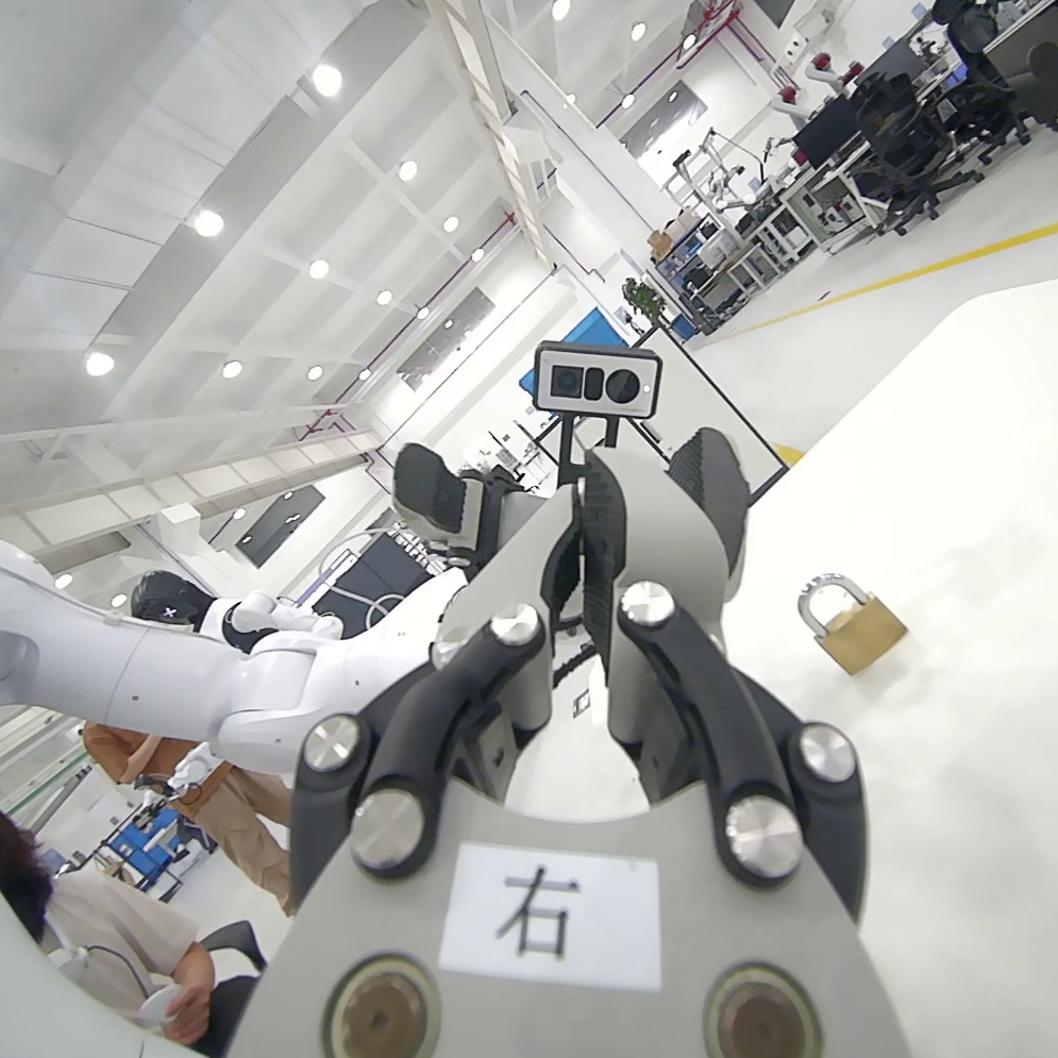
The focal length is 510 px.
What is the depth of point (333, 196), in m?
4.285
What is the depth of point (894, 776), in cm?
24.2
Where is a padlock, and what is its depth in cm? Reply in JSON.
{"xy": [865, 628], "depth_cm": 29.6}
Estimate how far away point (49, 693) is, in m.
0.387
